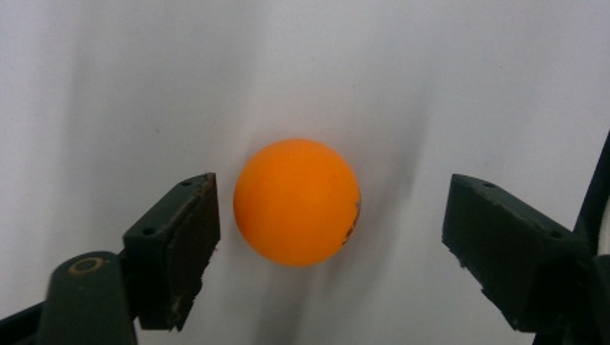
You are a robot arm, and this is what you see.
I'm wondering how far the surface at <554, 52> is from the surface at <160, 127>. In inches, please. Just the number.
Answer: 6.0
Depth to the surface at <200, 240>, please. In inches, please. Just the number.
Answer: 3.1
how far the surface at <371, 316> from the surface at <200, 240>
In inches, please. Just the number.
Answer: 3.6
